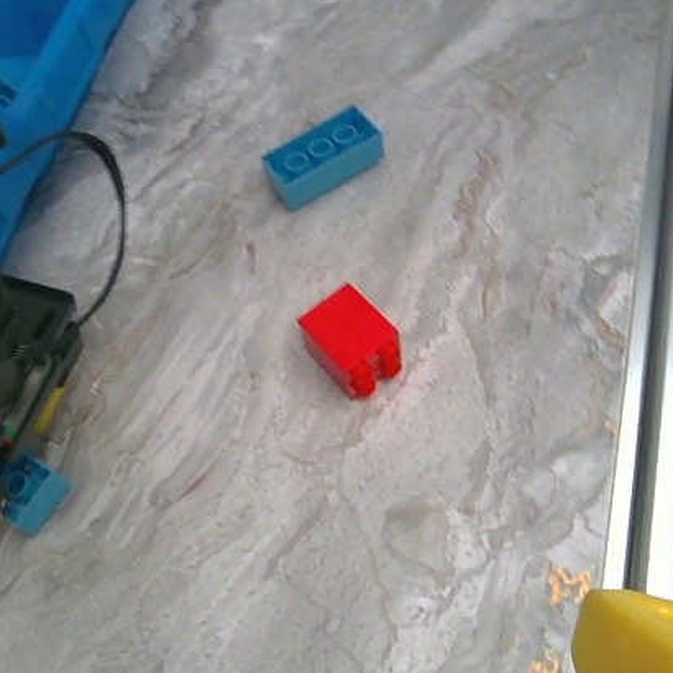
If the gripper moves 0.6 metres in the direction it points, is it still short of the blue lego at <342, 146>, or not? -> No
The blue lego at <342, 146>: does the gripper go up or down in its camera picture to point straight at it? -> Up
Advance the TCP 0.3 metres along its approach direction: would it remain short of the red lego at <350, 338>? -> No
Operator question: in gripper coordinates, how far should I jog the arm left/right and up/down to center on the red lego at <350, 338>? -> 0.046 metres to the right, 0.037 metres down
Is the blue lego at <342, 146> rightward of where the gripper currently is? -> Yes
